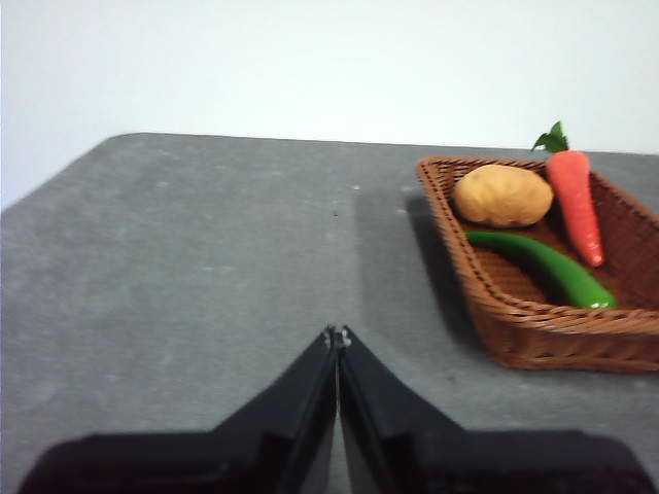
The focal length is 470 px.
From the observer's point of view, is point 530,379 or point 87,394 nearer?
point 87,394

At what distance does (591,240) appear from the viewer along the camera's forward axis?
1.392ft

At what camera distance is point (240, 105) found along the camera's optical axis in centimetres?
71.7

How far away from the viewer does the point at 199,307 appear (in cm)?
35.6

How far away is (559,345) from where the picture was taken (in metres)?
0.293

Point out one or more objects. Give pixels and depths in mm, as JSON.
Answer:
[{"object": "pepper", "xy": [543, 268], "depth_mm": 370}, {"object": "carrot", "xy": [576, 204], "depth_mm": 448}, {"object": "potato", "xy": [501, 195], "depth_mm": 449}]

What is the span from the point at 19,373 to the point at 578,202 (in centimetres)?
47.0

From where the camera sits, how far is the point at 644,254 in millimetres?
391

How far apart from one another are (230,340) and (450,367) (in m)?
0.152

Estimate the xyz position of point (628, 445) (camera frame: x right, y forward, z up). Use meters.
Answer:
(0.168, 0.269, -0.114)

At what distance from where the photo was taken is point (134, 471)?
5.2cm

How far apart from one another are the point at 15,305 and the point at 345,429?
0.335m

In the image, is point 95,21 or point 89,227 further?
point 95,21

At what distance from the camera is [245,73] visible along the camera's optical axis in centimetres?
69.3

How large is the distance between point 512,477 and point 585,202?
1.496 feet

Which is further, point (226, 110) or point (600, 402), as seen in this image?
point (226, 110)

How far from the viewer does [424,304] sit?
37.7 centimetres

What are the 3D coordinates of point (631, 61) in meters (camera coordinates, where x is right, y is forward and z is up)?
(0.442, 0.704, 0.281)
